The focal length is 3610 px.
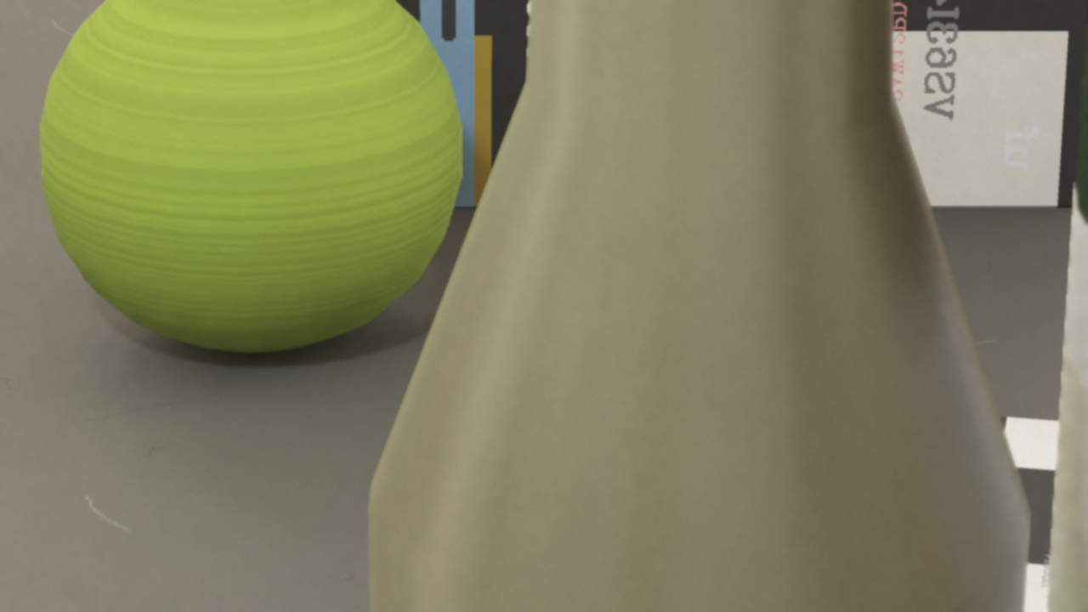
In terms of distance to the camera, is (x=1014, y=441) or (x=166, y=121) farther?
(x=166, y=121)

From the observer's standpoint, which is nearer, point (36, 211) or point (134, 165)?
point (134, 165)

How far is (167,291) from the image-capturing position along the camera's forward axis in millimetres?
694

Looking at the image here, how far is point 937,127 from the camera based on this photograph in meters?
0.800

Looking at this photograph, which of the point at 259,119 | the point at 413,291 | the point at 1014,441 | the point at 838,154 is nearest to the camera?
the point at 838,154

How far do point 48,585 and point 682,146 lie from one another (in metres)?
0.345

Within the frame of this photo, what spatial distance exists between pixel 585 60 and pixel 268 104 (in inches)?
15.12

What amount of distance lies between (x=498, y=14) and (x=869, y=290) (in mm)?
489

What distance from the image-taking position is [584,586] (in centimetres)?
30.3

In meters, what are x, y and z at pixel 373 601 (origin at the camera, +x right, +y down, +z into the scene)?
(-0.015, 0.027, 0.327)

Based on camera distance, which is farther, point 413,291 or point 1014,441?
point 413,291

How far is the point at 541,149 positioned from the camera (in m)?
0.307

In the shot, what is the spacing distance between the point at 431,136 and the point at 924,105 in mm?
144

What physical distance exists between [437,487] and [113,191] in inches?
15.14

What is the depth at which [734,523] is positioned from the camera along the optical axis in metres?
0.301

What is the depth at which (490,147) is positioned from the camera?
799 millimetres

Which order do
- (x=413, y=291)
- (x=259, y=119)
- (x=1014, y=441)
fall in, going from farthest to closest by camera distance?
(x=413, y=291) → (x=259, y=119) → (x=1014, y=441)

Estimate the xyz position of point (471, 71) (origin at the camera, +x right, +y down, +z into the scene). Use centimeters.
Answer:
(-1.6, -5.1, 79.2)

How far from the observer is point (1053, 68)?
796 mm

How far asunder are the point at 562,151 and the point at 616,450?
2.6 cm

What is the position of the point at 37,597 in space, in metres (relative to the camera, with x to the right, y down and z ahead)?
(-0.087, 0.050, 0.621)

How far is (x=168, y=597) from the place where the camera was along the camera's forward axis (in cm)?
62.2

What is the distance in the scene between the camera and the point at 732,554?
0.986 feet
